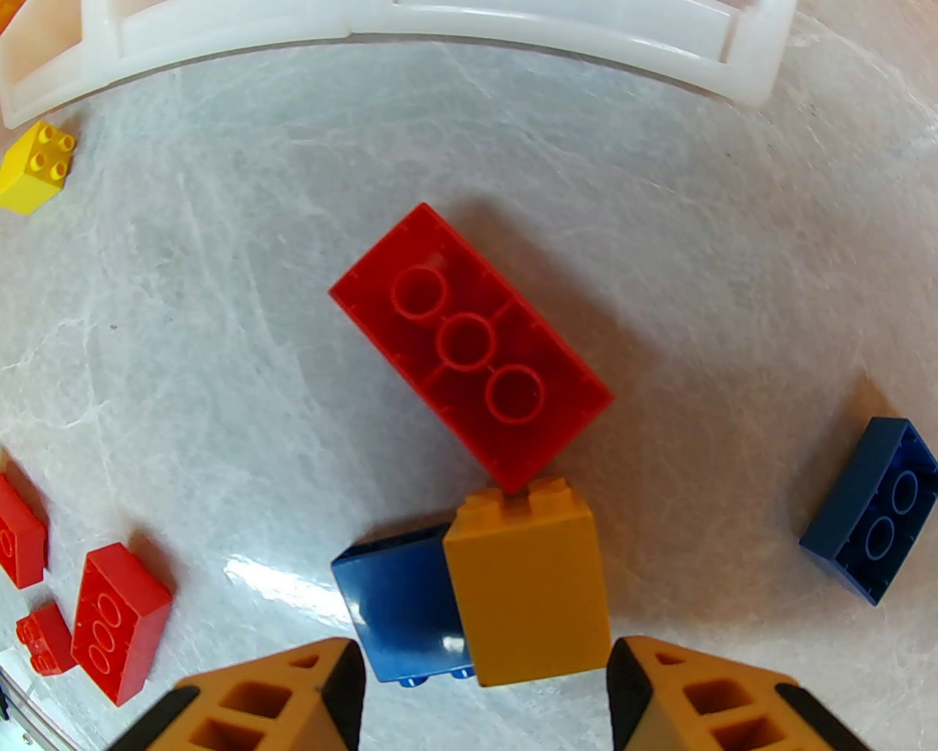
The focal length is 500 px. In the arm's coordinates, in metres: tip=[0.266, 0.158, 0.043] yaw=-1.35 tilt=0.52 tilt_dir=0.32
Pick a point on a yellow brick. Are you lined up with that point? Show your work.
Yellow brick: at (526, 587)
Spot straight below the gripper: (486, 630)
Error right in the picture ≈ 0.008 m
Error up in the picture ≈ 0.010 m
Picture right, in the arm's axes = (cos(yaw), sin(yaw)) = (cos(-1.35), sin(-1.35)) = (0.219, -0.976)
Picture up, in the arm's axes = (-sin(yaw), cos(yaw)) = (0.976, 0.219)
Move = error right · picture right + error up · picture up = 0.008 · (0.219, -0.976) + 0.010 · (0.976, 0.219) = (0.012, -0.006) m
Goal = tip + move = (0.266, 0.158) + (0.012, -0.006) = (0.278, 0.152) m
Distance to move = √(0.012² + (-0.006)²) = 0.013 m
Lined up (within 0.02 m)? 0.013 < 0.02, so yes
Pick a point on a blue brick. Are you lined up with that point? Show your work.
Blue brick: at (399, 608)
Spot straight below the gripper: (486, 630)
Error right in the picture ≈ -0.022 m
Error up in the picture ≈ -0.002 m
Picture right, in the arm's axes = (cos(yaw), sin(yaw)) = (cos(-1.35), sin(-1.35)) = (0.219, -0.976)
Picture up, in the arm's axes = (-sin(yaw), cos(yaw)) = (0.976, 0.219)
Move = error right · picture right + error up · picture up = -0.022 · (0.219, -0.976) + (-0.002) · (0.976, 0.219) = (-0.007, 0.021) m
Goal = tip + move = (0.266, 0.158) + (-0.007, 0.021) = (0.259, 0.179) m
Distance to move = √((-0.007)² + 0.021²) = 0.022 m
Lined up (within 0.02 m)? 0.022 ≥ 0.02, so no
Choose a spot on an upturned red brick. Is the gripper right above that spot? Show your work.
Upturned red brick: at (470, 345)
Spot straight below the gripper: (486, 630)
Error right in the picture ≈ -0.002 m
Error up in the picture ≈ 0.063 m
Picture right, in the arm's axes = (cos(yaw), sin(yaw)) = (cos(-1.35), sin(-1.35)) = (0.219, -0.976)
Picture up, in the arm's axes = (-sin(yaw), cos(yaw)) = (0.976, 0.219)
Move = error right · picture right + error up · picture up = -0.002 · (0.219, -0.976) + 0.063 · (0.976, 0.219) = (0.061, 0.016) m
Goal = tip + move = (0.266, 0.158) + (0.061, 0.016) = (0.327, 0.174) m
Distance to move = √(0.061² + 0.016²) = 0.063 m
Lined up (within 0.02 m)? 0.063 ≥ 0.02, so no
